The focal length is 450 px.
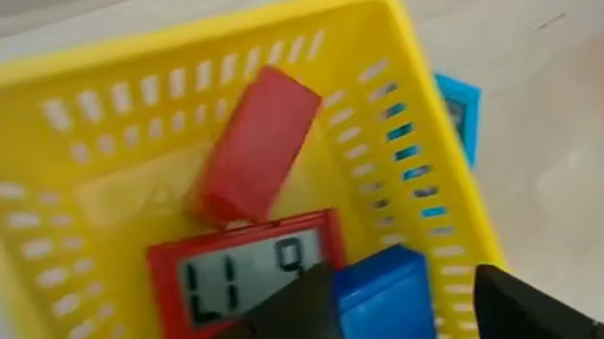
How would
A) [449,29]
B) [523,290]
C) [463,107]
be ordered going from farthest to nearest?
1. [449,29]
2. [463,107]
3. [523,290]

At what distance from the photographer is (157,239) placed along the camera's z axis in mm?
156

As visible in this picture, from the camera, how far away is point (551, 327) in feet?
0.21

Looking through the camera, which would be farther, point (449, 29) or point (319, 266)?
point (449, 29)

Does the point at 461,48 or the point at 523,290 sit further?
the point at 461,48

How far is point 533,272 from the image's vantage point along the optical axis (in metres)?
0.21

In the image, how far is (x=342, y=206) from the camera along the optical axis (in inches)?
7.06

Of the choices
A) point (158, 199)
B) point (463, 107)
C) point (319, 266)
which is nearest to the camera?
point (319, 266)

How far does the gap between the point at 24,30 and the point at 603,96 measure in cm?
27.9

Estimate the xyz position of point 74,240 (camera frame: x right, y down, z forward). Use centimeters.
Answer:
(-6.7, 2.2, 14.1)

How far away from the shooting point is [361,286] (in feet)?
0.46

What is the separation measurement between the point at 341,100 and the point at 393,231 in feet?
0.17

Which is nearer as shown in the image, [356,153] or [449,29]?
[356,153]

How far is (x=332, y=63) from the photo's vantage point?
0.519ft

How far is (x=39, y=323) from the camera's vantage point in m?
0.10

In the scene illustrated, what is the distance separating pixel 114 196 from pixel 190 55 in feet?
0.20

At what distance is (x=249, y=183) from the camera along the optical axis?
0.368 feet

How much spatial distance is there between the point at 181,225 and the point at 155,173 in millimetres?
20

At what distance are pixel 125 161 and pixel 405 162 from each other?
0.305 feet

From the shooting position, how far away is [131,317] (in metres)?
0.15

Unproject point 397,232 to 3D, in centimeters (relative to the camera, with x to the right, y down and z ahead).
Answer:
(3.6, 2.4, 16.5)

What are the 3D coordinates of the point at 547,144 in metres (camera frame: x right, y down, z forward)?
(0.131, -0.014, 0.224)
